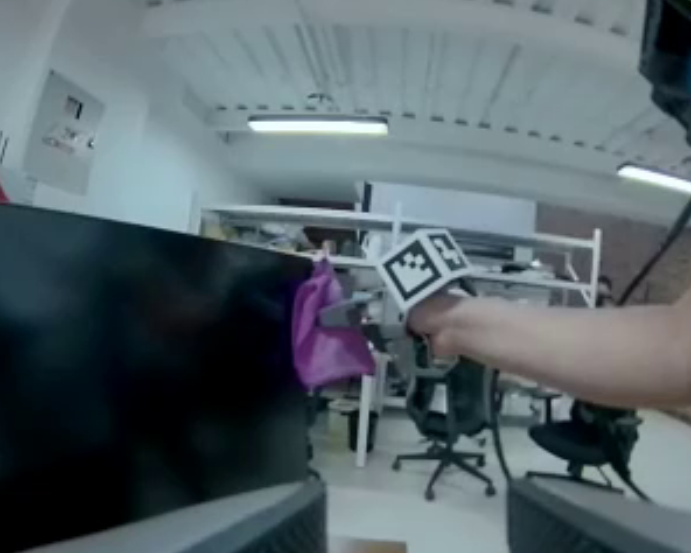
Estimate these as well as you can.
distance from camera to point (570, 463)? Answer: 1.33 m
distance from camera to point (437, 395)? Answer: 1.68 m
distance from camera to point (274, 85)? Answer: 2.84 m
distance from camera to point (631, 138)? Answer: 2.49 m
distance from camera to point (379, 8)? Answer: 1.69 m
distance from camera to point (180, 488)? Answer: 0.28 m
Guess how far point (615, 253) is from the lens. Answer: 3.67 m
